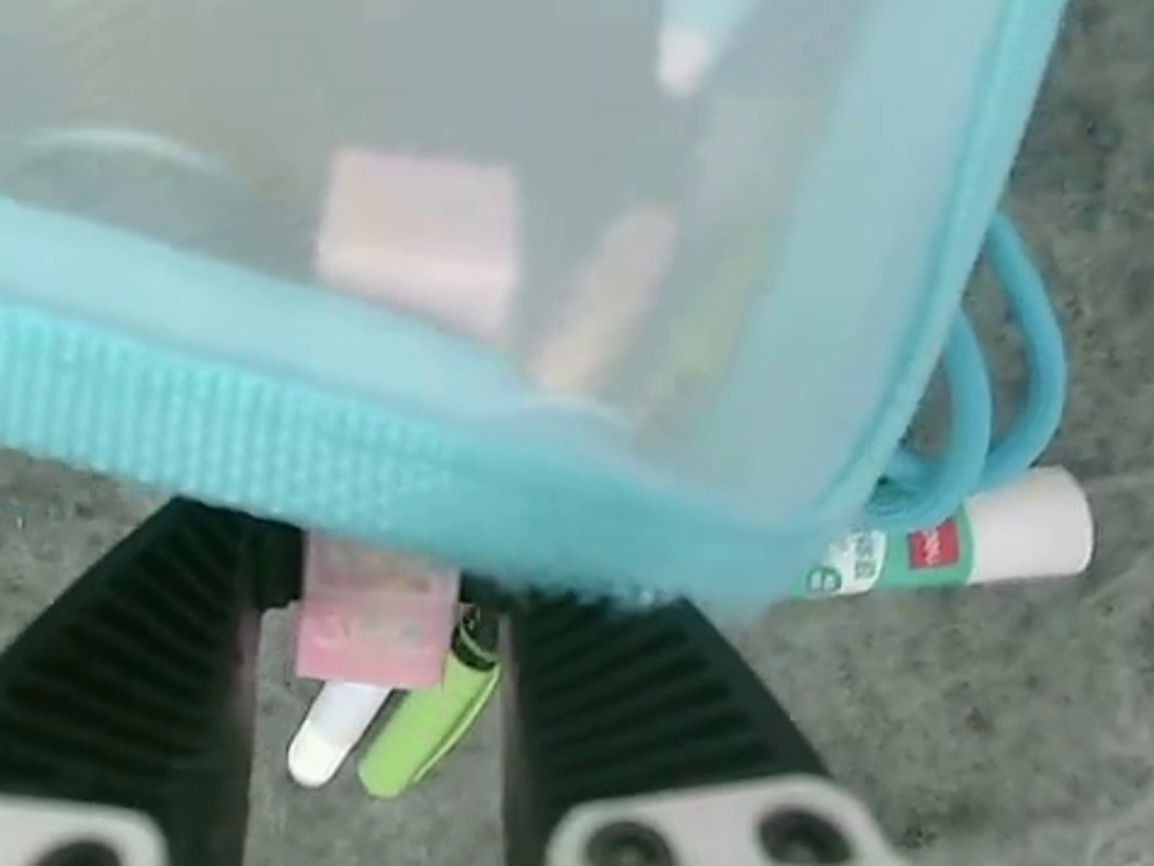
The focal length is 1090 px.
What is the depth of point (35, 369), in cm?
9.0
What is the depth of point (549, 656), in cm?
9.9
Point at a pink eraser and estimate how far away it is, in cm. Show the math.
Location: (379, 610)
Opposite edges: (302, 605), (451, 621)
Apparent size = sqrt((451 - 302)^2 + (621 - 605)^2) = 150 px
Real size: about 1.7 cm
Depth = focal length * real size / apparent size = 1090 * 1.7 / 150 = 12.4 cm
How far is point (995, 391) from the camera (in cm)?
20.6
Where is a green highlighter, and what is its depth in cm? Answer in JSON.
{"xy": [432, 719], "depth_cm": 22.7}
